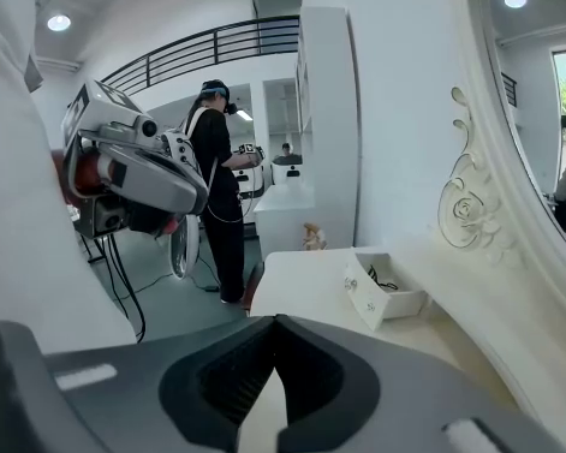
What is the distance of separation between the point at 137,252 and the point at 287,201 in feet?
8.37

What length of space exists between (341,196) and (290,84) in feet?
9.08

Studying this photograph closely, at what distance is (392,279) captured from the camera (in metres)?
0.38

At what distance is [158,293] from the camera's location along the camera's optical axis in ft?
4.81

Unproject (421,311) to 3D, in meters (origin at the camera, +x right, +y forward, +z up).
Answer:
(0.262, 0.276, -0.159)

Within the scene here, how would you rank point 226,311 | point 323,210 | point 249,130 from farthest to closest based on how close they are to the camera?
point 249,130
point 226,311
point 323,210

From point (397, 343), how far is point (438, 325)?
9.9cm

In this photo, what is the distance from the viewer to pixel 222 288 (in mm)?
1320

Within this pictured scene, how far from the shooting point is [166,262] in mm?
2019

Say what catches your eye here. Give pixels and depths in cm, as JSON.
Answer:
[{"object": "drawer", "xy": [387, 285], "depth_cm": 36.7}]

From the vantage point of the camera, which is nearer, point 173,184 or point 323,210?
point 173,184

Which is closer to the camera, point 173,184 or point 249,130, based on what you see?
point 173,184

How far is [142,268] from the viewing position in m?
1.89

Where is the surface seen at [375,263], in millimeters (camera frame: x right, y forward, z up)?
(217, 395, -86)

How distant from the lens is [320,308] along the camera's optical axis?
1.135ft

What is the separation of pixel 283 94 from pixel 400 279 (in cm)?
382.6

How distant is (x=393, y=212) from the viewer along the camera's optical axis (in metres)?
0.64

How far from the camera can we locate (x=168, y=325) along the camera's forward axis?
1137 mm
